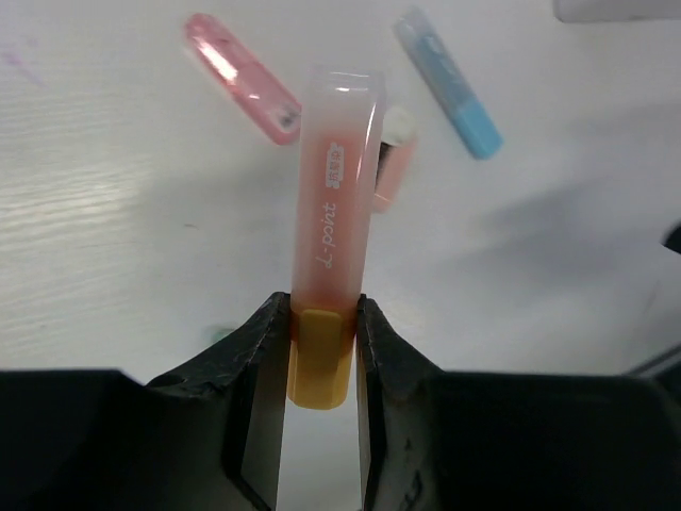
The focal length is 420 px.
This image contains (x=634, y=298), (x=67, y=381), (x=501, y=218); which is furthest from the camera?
(x=634, y=298)

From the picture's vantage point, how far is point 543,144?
355 millimetres

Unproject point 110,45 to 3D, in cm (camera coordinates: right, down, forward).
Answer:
(-12.3, -11.4, 22.0)

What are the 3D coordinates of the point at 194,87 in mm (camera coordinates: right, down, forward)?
(-84, -99, 239)

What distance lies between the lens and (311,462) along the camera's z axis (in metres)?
0.298

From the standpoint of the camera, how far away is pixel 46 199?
8.51 inches

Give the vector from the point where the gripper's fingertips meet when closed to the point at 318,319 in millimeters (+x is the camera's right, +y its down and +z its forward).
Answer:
(-1, 3, -14)

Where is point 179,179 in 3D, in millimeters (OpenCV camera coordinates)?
(-94, -46, 242)

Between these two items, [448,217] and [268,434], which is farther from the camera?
[448,217]

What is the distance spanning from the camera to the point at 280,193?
26.7cm

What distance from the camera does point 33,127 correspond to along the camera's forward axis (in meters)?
0.211

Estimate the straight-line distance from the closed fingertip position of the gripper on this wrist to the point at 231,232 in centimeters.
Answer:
12.8

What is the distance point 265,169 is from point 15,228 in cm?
13.6

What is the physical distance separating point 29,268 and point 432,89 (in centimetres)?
27.7

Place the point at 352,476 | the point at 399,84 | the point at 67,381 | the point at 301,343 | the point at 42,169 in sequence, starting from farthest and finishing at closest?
the point at 352,476 → the point at 399,84 → the point at 42,169 → the point at 301,343 → the point at 67,381

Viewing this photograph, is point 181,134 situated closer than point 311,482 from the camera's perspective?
Yes

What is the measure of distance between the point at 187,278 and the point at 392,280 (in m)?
0.142

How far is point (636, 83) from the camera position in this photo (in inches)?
15.57

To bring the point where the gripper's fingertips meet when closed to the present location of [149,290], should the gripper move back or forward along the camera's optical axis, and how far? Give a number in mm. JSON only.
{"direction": "forward", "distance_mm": 92}

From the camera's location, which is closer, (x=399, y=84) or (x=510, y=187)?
(x=399, y=84)

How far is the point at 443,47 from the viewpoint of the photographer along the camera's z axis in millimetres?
290

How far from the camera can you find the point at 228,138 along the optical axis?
250 millimetres

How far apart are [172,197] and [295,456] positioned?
19.3 centimetres

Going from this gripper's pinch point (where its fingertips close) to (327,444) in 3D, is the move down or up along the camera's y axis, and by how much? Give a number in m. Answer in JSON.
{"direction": "down", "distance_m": 0.118}

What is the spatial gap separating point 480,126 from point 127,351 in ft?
0.919

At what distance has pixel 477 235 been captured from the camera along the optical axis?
1.102 feet

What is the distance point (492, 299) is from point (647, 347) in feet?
0.788
